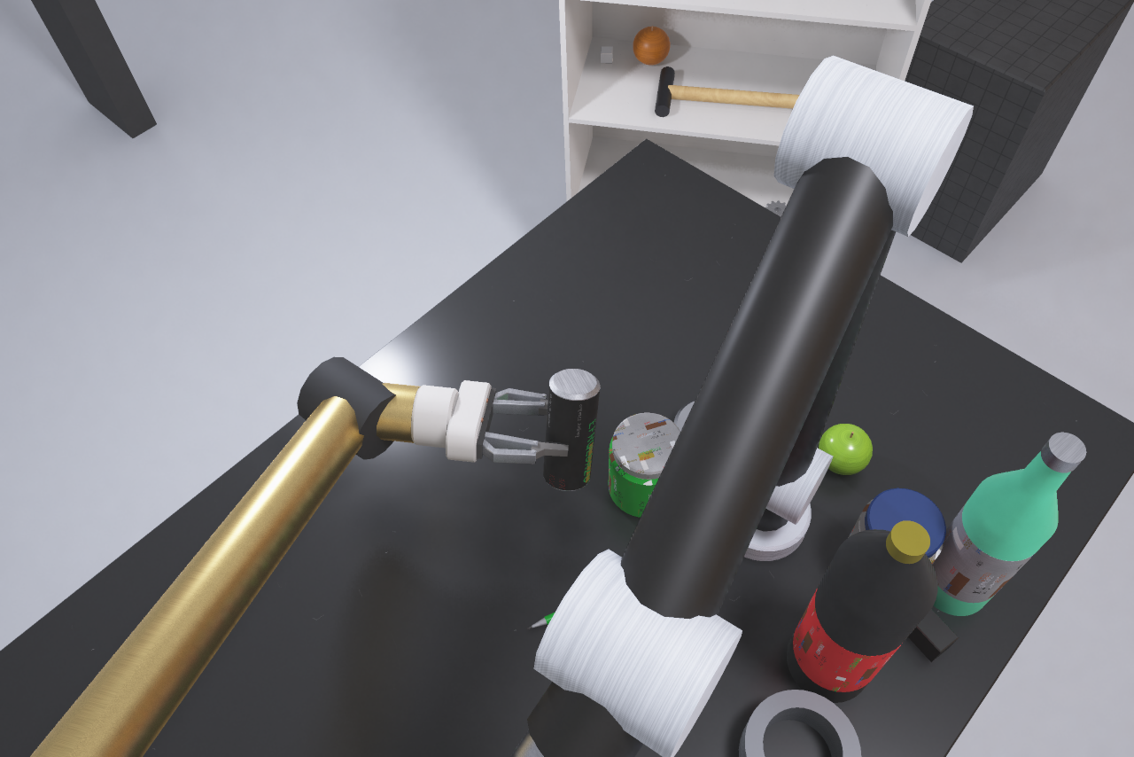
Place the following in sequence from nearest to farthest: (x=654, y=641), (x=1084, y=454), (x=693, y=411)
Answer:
(x=654, y=641), (x=693, y=411), (x=1084, y=454)

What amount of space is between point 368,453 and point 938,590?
628mm

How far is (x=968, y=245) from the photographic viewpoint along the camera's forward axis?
2066mm

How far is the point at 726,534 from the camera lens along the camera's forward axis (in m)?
0.50

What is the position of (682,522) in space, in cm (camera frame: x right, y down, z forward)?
(6.3, 7.9, 50.3)

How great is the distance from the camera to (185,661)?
2.266ft

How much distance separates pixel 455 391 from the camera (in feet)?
3.24

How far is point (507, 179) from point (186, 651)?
177.3 cm

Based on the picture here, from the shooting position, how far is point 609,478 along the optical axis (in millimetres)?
1069

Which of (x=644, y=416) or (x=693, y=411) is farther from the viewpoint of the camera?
(x=644, y=416)

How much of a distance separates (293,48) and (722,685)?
2.31 metres

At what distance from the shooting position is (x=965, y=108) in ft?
1.71

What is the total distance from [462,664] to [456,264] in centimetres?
131.3

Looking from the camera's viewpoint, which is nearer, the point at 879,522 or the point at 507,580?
the point at 879,522

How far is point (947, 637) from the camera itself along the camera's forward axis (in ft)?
3.13

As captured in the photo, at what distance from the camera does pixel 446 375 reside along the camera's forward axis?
3.937 ft

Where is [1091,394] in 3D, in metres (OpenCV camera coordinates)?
(1.091, 0.032, 1.909)
